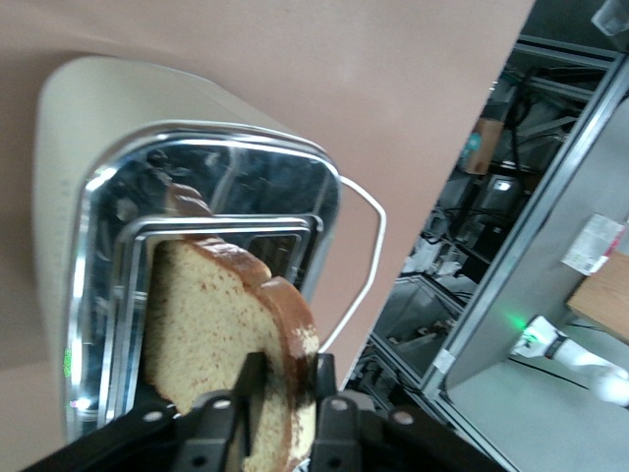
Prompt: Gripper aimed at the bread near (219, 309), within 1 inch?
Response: No.

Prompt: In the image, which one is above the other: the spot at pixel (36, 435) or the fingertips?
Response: The fingertips.

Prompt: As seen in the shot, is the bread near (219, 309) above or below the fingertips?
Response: Above.

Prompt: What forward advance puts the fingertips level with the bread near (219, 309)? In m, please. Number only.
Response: 0.012

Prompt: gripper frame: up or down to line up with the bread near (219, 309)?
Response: up

